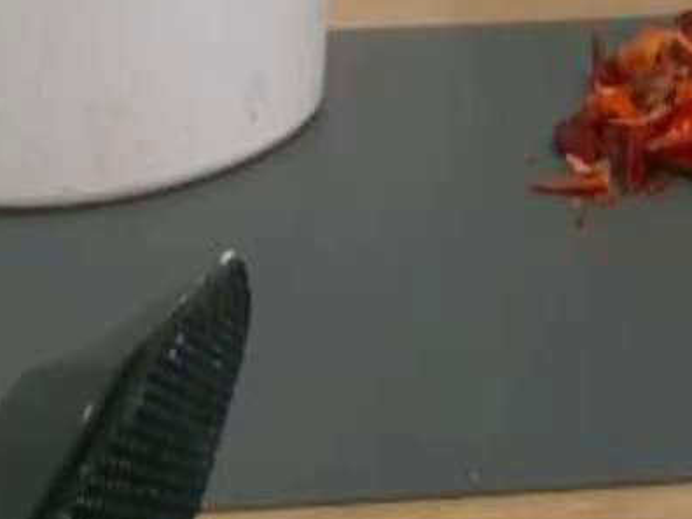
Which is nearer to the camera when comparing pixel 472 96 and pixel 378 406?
pixel 378 406

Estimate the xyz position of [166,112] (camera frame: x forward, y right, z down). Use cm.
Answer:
(34.0, -6.6, -4.2)

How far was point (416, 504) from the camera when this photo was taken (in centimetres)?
17.7

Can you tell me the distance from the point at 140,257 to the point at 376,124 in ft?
0.401

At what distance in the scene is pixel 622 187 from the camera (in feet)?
0.967

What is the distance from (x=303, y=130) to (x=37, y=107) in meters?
0.108

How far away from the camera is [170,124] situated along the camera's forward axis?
342 millimetres

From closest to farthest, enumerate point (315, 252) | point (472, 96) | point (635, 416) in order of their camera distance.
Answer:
1. point (635, 416)
2. point (315, 252)
3. point (472, 96)

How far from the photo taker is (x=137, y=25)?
12.70 inches

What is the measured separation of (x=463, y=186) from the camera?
1.023ft

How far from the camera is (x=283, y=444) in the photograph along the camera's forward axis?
0.655 ft

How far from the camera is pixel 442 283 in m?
0.252

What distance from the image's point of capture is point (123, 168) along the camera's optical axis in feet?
1.116

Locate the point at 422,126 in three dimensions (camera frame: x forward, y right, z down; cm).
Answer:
(37.4, 3.4, -4.4)

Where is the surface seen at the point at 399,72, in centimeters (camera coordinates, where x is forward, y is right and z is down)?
(44.9, 2.9, -7.4)

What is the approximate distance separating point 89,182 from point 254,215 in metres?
0.067

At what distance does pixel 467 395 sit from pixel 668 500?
5.4 centimetres

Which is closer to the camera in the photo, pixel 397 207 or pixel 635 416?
pixel 635 416

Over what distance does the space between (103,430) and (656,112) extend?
0.280 m

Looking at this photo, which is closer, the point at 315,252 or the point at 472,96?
the point at 315,252

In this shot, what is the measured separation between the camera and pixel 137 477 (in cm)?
9.9

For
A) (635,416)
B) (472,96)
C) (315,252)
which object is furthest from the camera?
(472,96)

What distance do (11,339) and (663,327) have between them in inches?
7.11
